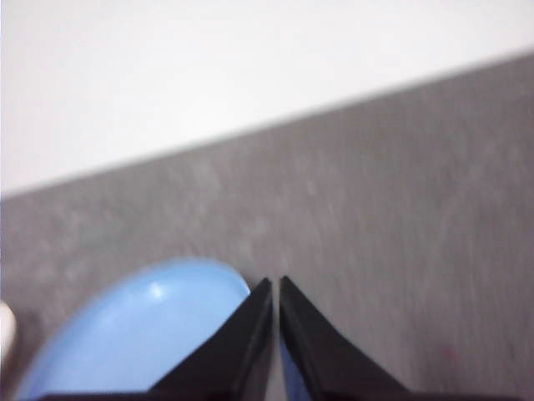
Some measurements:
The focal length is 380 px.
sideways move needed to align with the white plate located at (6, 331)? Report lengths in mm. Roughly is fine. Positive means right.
-275
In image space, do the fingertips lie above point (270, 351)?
yes
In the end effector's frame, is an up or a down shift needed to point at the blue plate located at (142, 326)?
down
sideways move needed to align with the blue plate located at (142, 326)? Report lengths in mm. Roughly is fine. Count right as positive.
-123
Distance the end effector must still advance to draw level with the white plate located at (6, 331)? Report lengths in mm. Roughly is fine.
207
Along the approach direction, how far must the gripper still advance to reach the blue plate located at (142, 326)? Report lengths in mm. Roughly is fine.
183
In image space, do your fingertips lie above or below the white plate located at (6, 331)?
above
